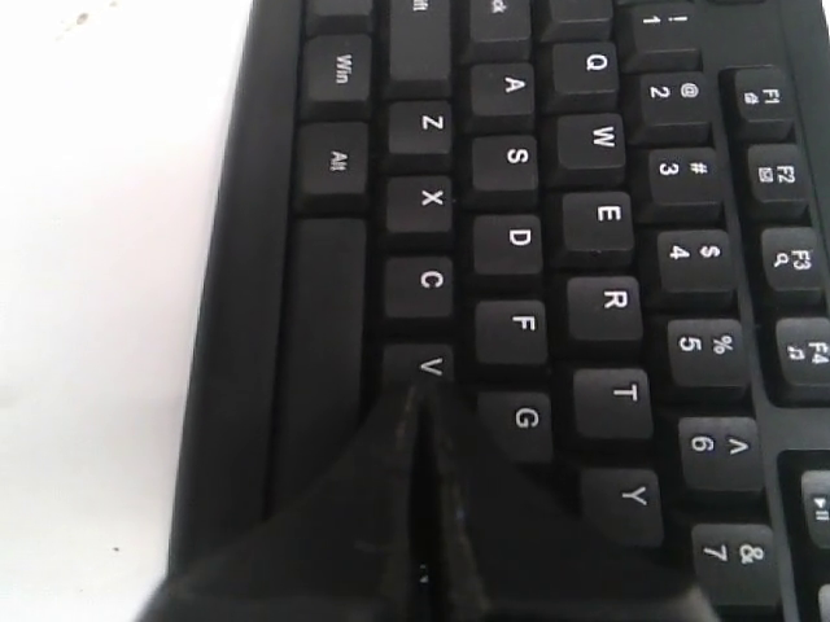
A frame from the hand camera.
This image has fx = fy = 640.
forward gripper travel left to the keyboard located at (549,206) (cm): 4
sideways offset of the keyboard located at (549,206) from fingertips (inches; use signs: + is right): +1
